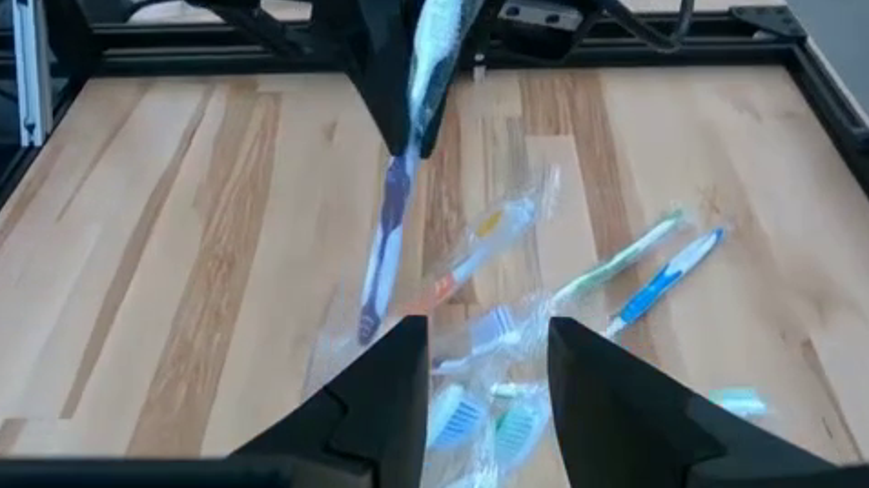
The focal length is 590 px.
Relative to the gripper, the toothbrush @ (693, 254) is on the right.
The camera depth at the toothbrush @ (693, 254) is 0.433 m.
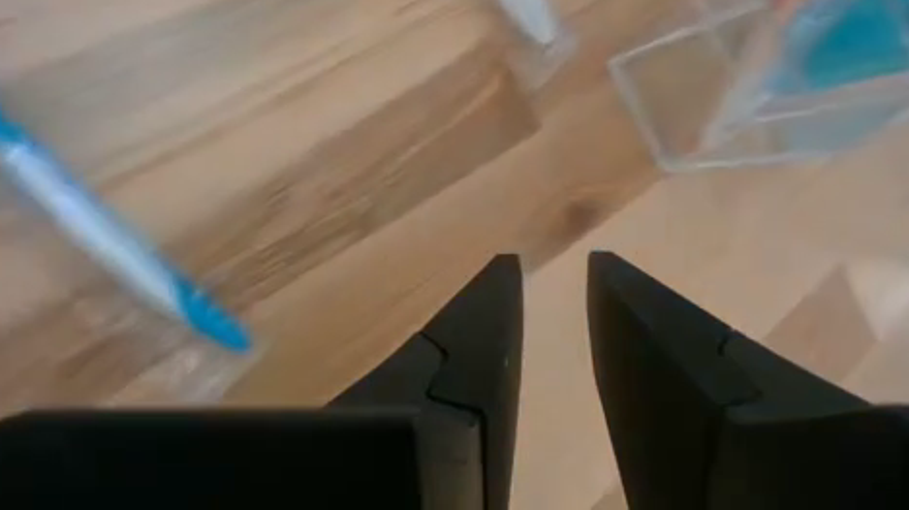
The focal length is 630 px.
Relative to the gripper, the toothbrush @ (113, 245) is on the left.
The camera depth at the toothbrush @ (113, 245) is 0.175 m.
